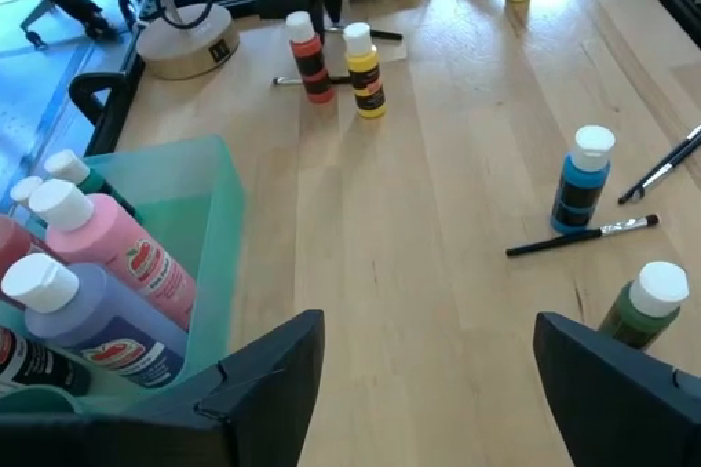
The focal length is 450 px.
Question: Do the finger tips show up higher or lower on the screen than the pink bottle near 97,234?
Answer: lower

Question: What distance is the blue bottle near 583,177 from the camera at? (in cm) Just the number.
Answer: 33.8

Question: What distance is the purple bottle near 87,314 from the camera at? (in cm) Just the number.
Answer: 25.4

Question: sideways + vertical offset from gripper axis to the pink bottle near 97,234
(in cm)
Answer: left 19.9; down 3.2

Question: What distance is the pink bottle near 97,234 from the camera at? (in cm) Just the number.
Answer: 28.7

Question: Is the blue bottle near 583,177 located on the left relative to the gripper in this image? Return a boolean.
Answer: false

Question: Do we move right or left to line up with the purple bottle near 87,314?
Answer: left

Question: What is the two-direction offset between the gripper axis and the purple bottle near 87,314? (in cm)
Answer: left 18.3; down 6.5

